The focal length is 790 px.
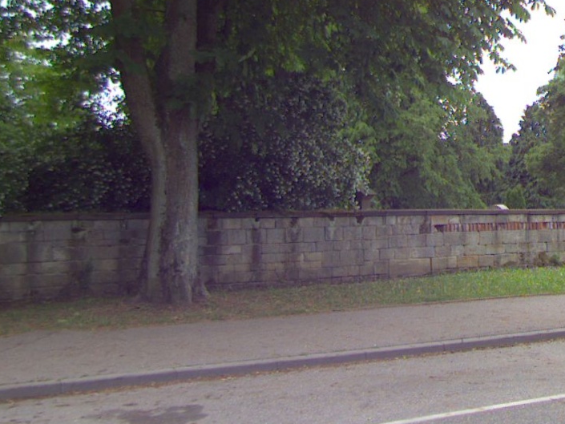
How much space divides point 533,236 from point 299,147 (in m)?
5.87

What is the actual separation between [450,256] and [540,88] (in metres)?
38.6

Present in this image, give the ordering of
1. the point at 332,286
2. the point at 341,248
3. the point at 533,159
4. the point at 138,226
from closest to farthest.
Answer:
the point at 332,286
the point at 138,226
the point at 341,248
the point at 533,159

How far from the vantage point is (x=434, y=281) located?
13.7m

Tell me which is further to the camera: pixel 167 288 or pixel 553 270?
pixel 553 270

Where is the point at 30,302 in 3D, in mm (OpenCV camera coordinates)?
(-3518, 1238, 12555)

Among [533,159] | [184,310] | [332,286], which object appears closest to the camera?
[184,310]

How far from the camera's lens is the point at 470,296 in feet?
40.2

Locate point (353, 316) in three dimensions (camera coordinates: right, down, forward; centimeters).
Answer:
(96, 135, 1074)

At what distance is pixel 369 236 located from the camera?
50.8 feet

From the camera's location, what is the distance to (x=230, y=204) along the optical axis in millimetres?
14733

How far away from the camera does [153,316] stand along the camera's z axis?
10889mm

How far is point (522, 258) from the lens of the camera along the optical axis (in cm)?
1692

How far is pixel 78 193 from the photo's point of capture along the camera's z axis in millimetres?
14676

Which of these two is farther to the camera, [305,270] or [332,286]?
[305,270]

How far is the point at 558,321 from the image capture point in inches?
384

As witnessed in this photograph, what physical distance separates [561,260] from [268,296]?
26.2 ft

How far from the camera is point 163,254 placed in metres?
12.3

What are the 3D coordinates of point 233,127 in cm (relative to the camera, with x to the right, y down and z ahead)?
(-78, -138, 1396)

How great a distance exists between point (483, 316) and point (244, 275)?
548 centimetres

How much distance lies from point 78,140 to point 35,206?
176 centimetres

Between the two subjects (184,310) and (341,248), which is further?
(341,248)

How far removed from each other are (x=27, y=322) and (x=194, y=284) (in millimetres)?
2657
